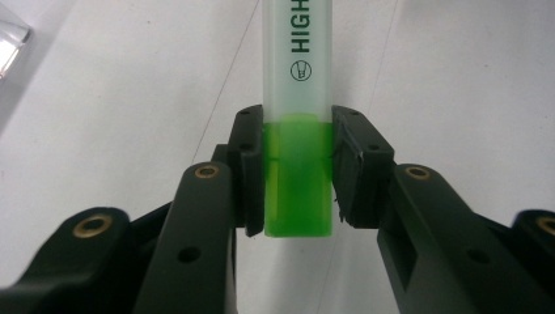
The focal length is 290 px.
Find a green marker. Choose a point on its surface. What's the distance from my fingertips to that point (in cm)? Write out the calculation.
Where the fingertips would meet: pixel (290, 144), depth ≈ 10.8 cm
Green marker: pixel (297, 18), depth ≈ 9.0 cm
Forward = object depth - fingertip depth = 9.0 - 10.8 = -1.8 cm
Right of the fingertips ≈ 0.2 cm
Down from the fingertips ≈ -3.9 cm
Total distance = √(forward² + right² + down²) = √((-1.8)² + 0.2² + (-3.9)²) = 4.3 cm
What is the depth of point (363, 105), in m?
0.173
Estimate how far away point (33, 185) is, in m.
0.172
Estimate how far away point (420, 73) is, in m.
0.177
